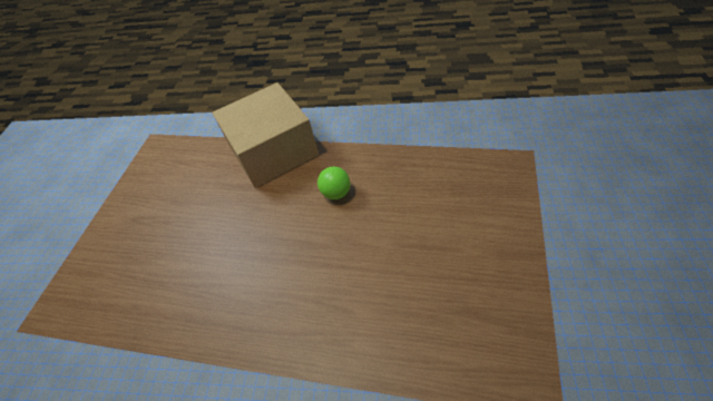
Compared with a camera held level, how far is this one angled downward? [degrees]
53
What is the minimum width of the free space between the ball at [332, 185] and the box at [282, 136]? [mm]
56
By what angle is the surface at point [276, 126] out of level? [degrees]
0
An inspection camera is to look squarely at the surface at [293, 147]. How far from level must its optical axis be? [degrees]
0
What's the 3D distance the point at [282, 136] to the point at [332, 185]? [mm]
97
